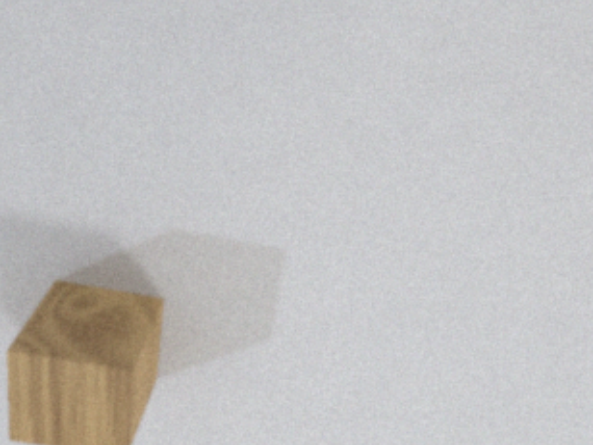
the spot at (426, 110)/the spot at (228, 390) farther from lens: spot at (228, 390)
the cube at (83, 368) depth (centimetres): 21
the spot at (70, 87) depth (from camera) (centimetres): 21
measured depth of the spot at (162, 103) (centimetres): 21
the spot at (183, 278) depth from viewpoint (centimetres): 24
